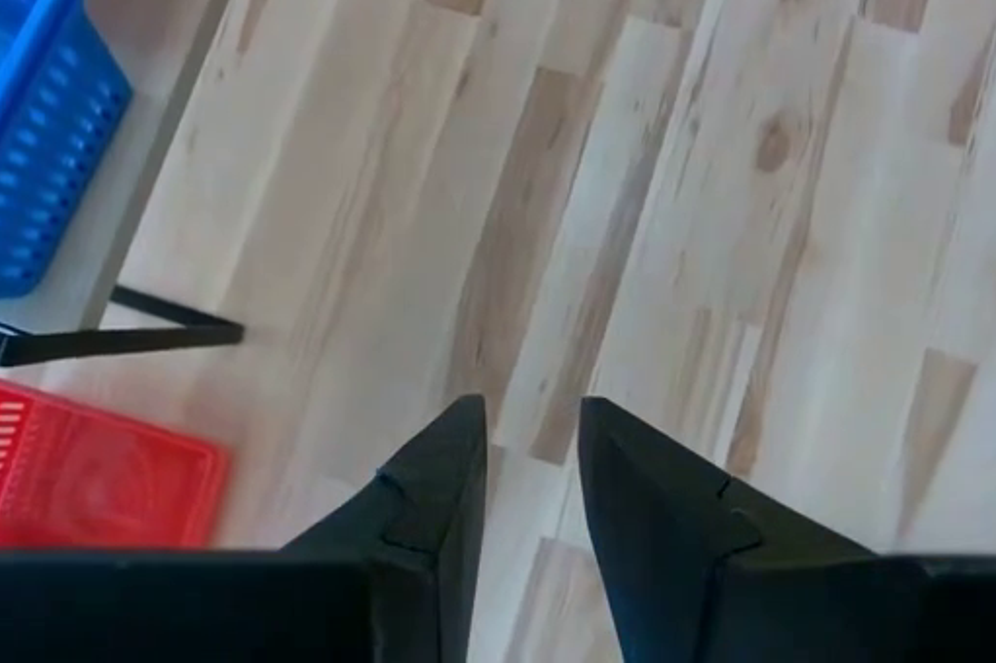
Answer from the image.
The red basket at <34, 488> sideways from the fingers: how far?
left by 274 millimeters
The red basket at <34, 488> — depth?
~364 millimeters
Compute the up-down displacement of the red basket at <34, 488> from the gripper's pointing axis in the tool frame.
down by 163 millimeters
